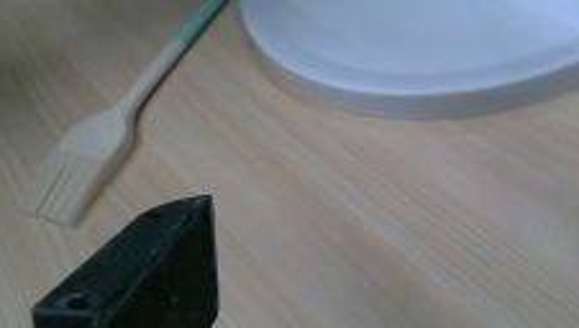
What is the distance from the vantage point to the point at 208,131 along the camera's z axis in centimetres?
23.3

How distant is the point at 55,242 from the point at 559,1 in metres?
0.21

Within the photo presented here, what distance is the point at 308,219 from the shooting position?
0.616 ft

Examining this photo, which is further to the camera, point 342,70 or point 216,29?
point 216,29

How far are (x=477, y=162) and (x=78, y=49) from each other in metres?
0.23

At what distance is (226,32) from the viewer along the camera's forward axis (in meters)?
0.27

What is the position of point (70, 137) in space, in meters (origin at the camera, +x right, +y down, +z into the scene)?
(-0.091, -0.011, 0.251)

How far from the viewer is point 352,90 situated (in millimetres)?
201

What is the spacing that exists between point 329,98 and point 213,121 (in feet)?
0.17

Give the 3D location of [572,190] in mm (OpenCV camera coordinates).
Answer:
(84, 8, 156)

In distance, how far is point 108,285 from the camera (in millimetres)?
69

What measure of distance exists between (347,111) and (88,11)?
0.19m

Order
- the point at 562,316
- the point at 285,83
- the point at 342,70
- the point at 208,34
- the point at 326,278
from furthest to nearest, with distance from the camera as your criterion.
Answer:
the point at 208,34 > the point at 285,83 > the point at 342,70 > the point at 326,278 > the point at 562,316

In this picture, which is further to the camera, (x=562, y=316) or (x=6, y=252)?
(x=6, y=252)

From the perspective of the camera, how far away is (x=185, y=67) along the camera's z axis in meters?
0.27

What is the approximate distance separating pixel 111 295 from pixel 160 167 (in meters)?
0.17

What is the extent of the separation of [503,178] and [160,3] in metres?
0.21

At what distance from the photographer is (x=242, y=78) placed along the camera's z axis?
0.25 m

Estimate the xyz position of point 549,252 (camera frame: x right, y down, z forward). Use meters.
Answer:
(0.073, 0.025, 0.148)

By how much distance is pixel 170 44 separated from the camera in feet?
0.88

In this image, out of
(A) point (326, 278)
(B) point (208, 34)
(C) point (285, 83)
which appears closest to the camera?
(A) point (326, 278)

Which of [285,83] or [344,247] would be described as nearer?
[344,247]

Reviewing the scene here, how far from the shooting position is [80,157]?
0.24 m
